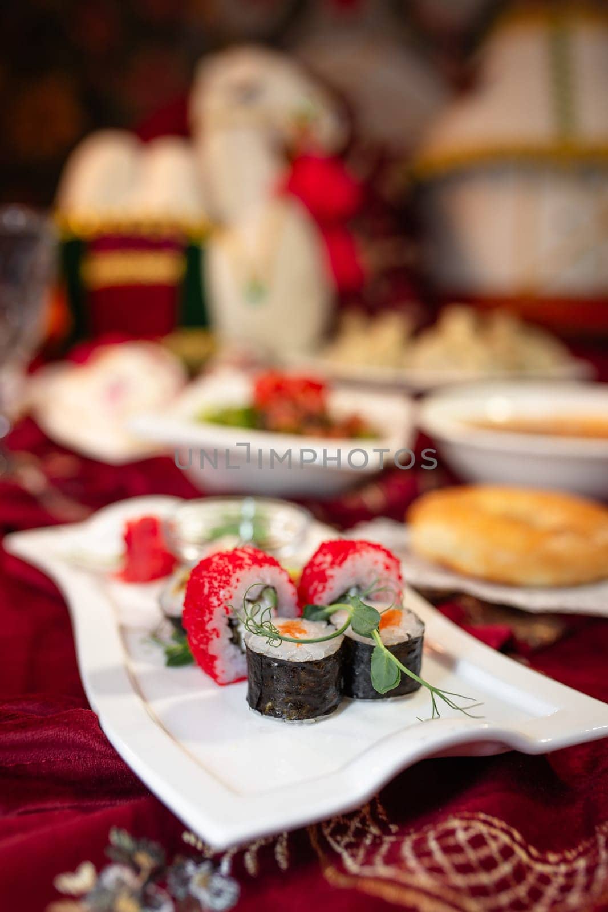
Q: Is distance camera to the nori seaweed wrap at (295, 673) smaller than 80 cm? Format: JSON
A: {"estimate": true}
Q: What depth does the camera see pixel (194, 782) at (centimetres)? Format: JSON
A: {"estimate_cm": 37.5}
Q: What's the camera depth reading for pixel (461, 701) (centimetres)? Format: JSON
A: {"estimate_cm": 42.7}
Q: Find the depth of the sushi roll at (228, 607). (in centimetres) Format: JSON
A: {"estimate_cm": 42.7}
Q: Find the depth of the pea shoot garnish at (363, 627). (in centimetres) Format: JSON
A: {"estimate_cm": 41.5}
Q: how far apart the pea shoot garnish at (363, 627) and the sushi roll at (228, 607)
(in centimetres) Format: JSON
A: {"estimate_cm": 4.8}
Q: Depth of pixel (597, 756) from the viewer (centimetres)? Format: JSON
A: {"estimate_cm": 42.7}
